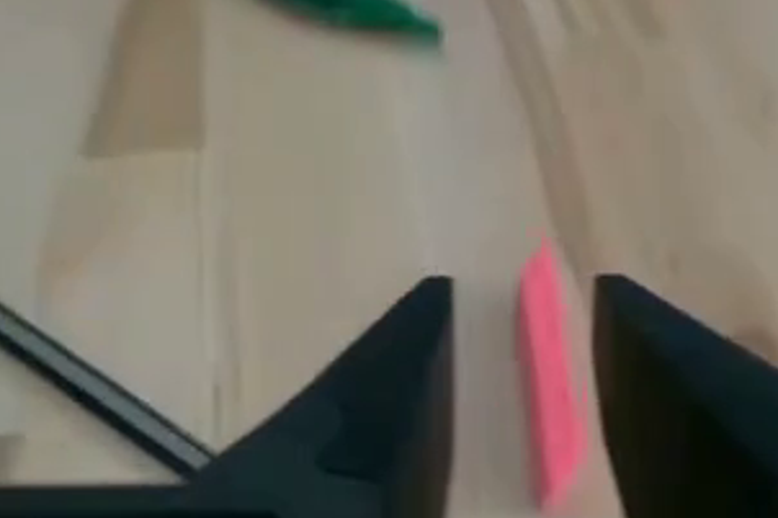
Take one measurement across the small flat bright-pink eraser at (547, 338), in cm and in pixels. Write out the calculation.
Physical span ≈ 5.5 cm
Edges: (539, 249), (563, 498)
Span in the image = √((563 - 539)² + (498 - 249)²) = 250 px
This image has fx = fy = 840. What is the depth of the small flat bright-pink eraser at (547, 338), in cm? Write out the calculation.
Distance = focal length × physical span / span in the image = 840 × 5.5 / 250 = 18.5 cm
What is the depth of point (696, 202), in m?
0.21
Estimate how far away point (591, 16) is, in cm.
24.6
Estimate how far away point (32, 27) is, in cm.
23.9
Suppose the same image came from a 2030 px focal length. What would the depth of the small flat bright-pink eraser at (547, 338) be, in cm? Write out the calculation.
Distance = focal length × physical span / span in the image = 2030 × 5.5 / 250 = 44.7 cm
